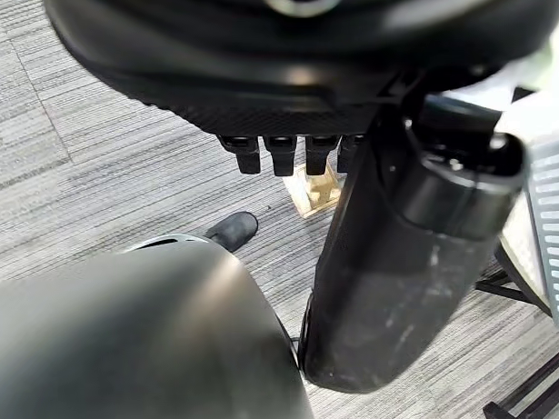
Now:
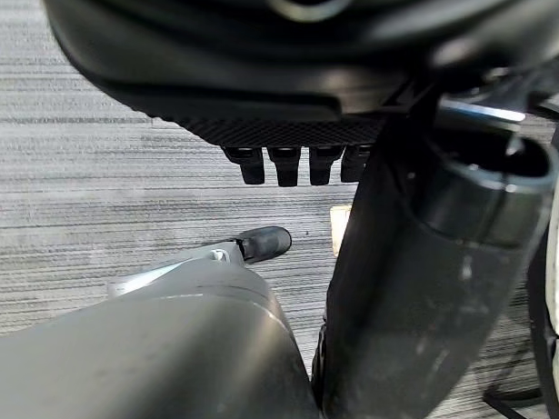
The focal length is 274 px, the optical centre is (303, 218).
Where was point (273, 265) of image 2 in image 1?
[249, 249]
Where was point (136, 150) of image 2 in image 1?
[69, 193]
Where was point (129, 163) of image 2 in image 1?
[68, 208]
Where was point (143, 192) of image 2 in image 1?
[95, 230]
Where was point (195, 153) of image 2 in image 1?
[129, 173]
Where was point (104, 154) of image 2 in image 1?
[40, 209]
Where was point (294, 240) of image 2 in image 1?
[260, 218]
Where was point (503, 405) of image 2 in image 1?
[490, 286]
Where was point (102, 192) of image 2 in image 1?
[55, 246]
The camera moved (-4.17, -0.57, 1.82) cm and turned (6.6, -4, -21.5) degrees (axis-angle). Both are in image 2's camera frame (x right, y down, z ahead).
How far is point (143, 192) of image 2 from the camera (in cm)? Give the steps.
Same point in image 1: (95, 230)
Lens distortion: small
With the camera's turn undone = (95, 230) rotated by (-6.6, 4, 21.5) degrees = (128, 190)
Parallax in x = 128 - 143 = -15 px
Pixels from centre = 128 - 303 = -175 px
Depth = (focal length · move right - pixels from centre · move ahead) / parallax = (274 · (-4.17) - (-175) · 1.82) / (-15) = (-1142.58 - (-318.5)) / (-15) = -824.08 / (-15) = 54.9 cm
